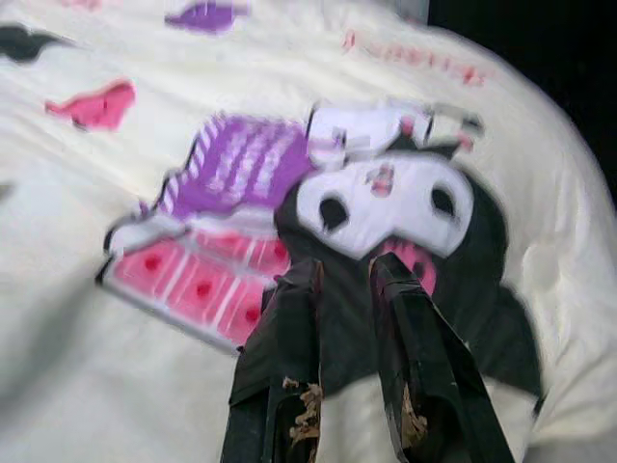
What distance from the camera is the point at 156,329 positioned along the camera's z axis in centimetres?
19.1

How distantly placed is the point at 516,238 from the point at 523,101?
16.5 centimetres

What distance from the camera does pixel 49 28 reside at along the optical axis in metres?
0.487

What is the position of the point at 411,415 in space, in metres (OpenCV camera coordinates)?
(0.017, 0.032, 0.066)

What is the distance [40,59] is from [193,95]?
0.650 feet

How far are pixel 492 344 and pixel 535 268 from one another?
0.228 feet

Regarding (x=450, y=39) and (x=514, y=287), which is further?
(x=450, y=39)

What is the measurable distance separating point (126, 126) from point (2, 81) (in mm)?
167

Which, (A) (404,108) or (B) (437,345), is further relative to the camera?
(A) (404,108)

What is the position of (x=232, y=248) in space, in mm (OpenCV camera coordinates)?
(-42, 12, 215)

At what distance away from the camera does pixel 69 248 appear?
0.664 ft

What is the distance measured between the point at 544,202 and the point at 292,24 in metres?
0.344

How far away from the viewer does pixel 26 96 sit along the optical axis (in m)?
0.320

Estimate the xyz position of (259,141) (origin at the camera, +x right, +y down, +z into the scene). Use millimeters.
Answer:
(-34, -58, 265)

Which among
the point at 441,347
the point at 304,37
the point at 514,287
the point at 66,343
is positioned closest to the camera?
the point at 441,347

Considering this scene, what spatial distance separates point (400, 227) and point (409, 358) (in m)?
0.164

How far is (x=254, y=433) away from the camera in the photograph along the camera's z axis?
0.060 m

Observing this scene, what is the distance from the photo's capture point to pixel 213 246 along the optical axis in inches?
8.44

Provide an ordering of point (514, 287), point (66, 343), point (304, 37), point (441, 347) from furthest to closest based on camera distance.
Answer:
point (304, 37), point (514, 287), point (66, 343), point (441, 347)

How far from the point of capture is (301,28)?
44.8 centimetres

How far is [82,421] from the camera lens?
0.557 feet

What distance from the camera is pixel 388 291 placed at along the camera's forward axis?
84 mm
